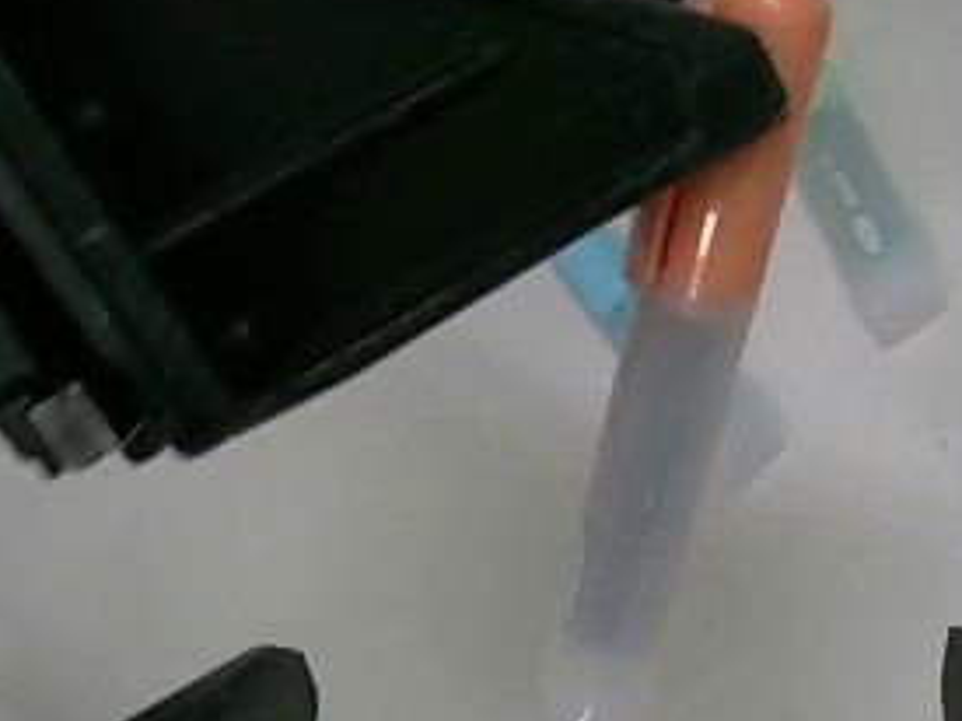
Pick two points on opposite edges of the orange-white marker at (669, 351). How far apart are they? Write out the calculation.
Real size ≈ 1.5 cm
Endpoints: (627, 340), (735, 369)
Apparent size = √((735 - 627)² + (369 - 340)²) = 112 px
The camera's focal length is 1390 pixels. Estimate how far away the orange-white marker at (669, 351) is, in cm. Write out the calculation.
Depth = focal length × real size / apparent size = 1390 × 1.5 / 112 = 18.6 cm
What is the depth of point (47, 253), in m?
0.152
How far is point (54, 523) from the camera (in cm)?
62.7
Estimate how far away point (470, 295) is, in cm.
16.8
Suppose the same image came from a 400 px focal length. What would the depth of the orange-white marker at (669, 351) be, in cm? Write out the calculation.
Depth = focal length × real size / apparent size = 400 × 1.5 / 112 = 5.4 cm
